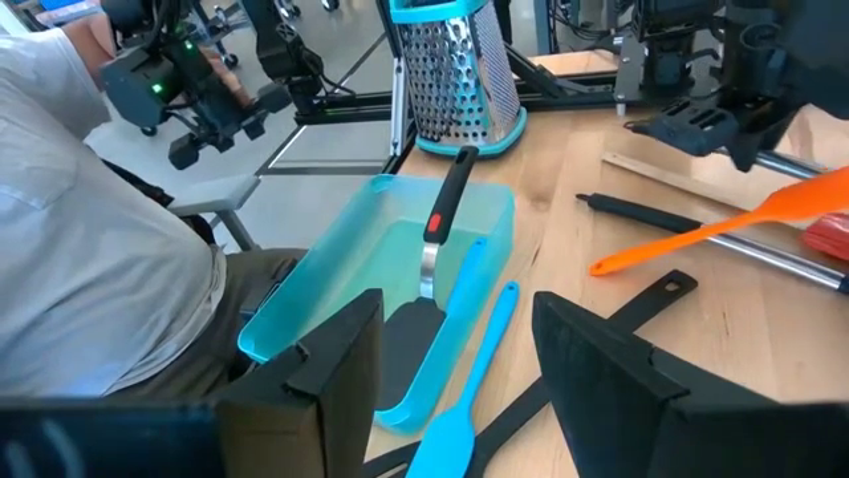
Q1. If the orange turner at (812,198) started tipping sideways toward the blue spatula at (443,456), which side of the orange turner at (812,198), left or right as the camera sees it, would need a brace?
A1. left

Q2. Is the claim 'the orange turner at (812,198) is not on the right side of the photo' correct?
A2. no

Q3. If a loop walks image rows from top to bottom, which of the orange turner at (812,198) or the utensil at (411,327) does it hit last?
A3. the utensil

